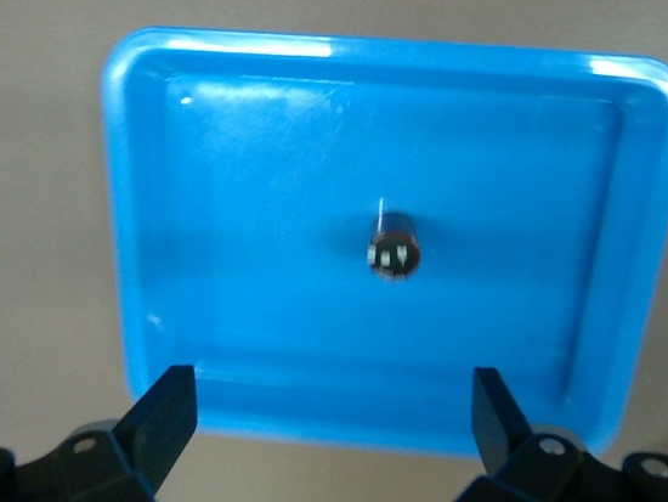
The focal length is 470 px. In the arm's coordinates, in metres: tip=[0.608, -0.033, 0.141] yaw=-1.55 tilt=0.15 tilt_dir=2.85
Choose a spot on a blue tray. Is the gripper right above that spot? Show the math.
Blue tray: pixel (260, 148)
Going straight down, the gripper lands at: (358, 255)
Error right in the picture ≈ -0.061 m
Error up in the picture ≈ 0.072 m
Picture right, in the arm's axes = (cos(yaw), sin(yaw)) = (cos(-1.55), sin(-1.55)) = (0.021, -1.000)
Picture up, in the arm's axes = (-sin(yaw), cos(yaw)) = (1.000, 0.021)
Move = error right × picture right + error up × picture up = -0.061 × (0.021, -1.000) + 0.072 × (1.000, 0.021) = (0.071, 0.063) m
New position = tip + move = (0.608, -0.033) + (0.071, 0.063) = (0.679, 0.030) m
Distance to move = √(0.071² + 0.063²) = 0.095 m
Lined up (within 0.02 m)? 0.095 ≥ 0.02, so no
